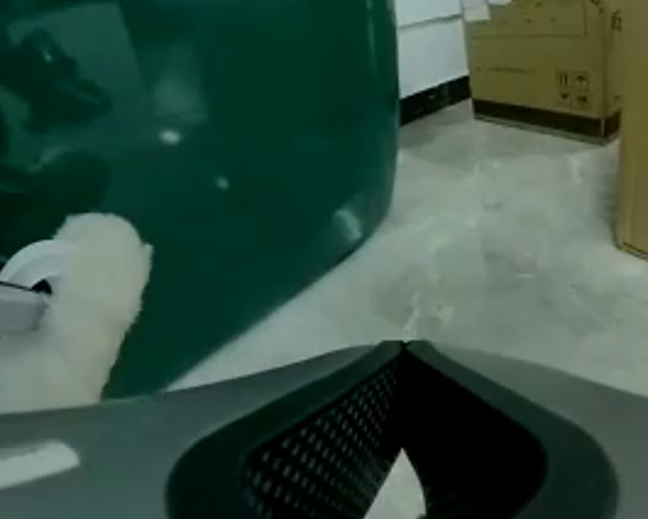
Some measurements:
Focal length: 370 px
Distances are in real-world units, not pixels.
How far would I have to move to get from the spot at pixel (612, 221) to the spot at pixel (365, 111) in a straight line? ~45.2 centimetres
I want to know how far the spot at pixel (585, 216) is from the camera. ~52.8 centimetres
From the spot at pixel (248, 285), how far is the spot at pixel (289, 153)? ~19.2 centimetres
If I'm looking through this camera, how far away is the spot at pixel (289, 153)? ~47.4 centimetres
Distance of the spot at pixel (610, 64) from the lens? ~56.2 centimetres
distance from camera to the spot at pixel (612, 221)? ~49.3 centimetres
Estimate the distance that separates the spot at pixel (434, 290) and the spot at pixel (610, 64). ~63.6 centimetres
